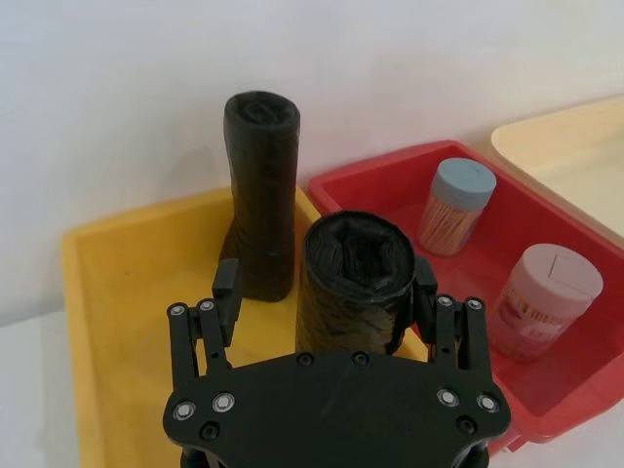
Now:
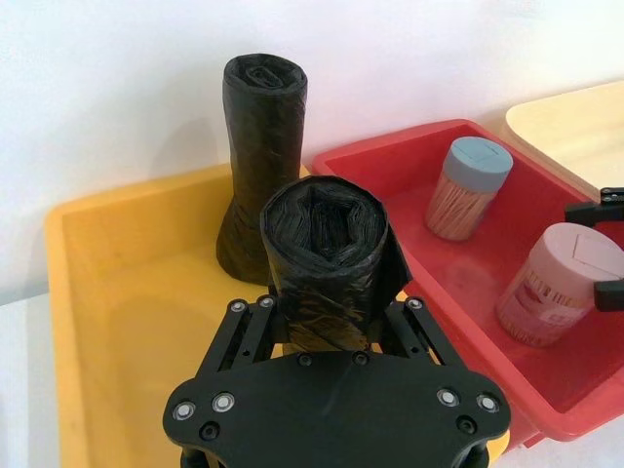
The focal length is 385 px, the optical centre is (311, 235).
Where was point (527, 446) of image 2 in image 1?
[512, 449]
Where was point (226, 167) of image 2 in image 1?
[227, 191]
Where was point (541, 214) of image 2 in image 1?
[524, 230]
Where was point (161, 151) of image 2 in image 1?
[167, 177]
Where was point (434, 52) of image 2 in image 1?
[420, 81]
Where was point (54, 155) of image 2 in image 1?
[69, 184]
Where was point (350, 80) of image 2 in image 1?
[341, 109]
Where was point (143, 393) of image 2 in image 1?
[151, 404]
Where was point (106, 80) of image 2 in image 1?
[118, 116]
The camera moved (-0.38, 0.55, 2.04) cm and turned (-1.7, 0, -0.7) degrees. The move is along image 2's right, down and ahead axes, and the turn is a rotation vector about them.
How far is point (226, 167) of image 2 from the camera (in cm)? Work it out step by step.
In image 1: (227, 191)
Lens distortion: small
Without the rotation = (227, 191) rotated by (1.7, 0, 0.7) degrees = (227, 178)
Disparity in y = 178 - 167 = 11 px
Pixels from centre = 178 - 235 = -57 px
Depth = (focal length × move down - pixels from centre × move ahead) / disparity = (385 × 0.55 - (-57) × 2.04) / 11 = (211.75 - (-116.28)) / 11 = 328.03 / 11 = 29.8 cm
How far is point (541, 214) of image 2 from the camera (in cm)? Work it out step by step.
In image 1: (524, 230)
Lens distortion: small
Without the rotation = (524, 230) rotated by (1.7, 0, 0.7) degrees = (524, 221)
Disparity in x = 524 - 541 = -17 px
Pixels from centre = 524 - 311 = 213 px
Depth = (focal length × move right - pixels from centre × move ahead) / disparity = (385 × (-0.38) - 213 × 2.04) / (-17) = (-146.3 - 434.52) / (-17) = -580.82 / (-17) = 34.2 cm
